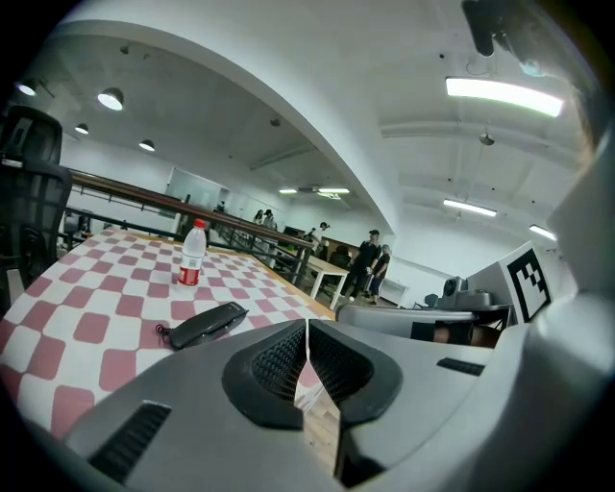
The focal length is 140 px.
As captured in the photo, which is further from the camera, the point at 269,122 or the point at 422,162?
the point at 269,122

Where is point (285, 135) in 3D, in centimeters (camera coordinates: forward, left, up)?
(300.9, 49.5, 272.6)

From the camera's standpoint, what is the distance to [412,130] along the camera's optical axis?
1.706 metres

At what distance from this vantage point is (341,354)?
2.69 inches

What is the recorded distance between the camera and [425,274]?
3225 millimetres

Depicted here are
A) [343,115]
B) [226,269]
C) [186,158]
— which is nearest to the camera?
[226,269]

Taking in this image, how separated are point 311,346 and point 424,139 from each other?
332.6cm

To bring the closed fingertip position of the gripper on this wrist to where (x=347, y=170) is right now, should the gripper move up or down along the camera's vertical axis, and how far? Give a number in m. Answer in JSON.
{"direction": "up", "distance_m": 1.134}

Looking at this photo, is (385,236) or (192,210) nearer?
(192,210)

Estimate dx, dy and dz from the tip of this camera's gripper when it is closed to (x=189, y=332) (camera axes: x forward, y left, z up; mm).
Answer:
(97, 227, -106)

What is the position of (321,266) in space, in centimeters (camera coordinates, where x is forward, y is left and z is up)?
(201.1, -21.3, -26.8)

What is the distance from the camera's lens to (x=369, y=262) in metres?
2.979

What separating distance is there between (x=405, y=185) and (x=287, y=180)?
4.233 m

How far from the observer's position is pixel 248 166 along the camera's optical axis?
4993 millimetres

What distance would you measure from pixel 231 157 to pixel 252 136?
66.16 inches

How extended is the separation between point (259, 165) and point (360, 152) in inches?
158.34

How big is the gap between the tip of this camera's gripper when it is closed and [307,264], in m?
1.901

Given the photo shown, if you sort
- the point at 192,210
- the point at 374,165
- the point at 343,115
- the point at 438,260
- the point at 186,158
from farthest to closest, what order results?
the point at 186,158 → the point at 438,260 → the point at 374,165 → the point at 343,115 → the point at 192,210

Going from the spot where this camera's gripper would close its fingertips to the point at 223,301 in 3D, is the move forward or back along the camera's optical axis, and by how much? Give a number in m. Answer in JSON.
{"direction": "forward", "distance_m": 0.305}

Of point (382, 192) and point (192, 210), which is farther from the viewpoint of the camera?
point (382, 192)

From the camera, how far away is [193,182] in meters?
4.125

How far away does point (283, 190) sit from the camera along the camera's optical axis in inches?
228.28

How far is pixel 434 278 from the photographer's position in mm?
3039

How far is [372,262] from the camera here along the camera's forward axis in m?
2.990

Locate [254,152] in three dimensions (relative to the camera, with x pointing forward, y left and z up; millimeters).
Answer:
(4054, 1682, 3088)

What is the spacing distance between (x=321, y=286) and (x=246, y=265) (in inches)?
93.04

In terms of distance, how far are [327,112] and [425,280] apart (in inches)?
167.26
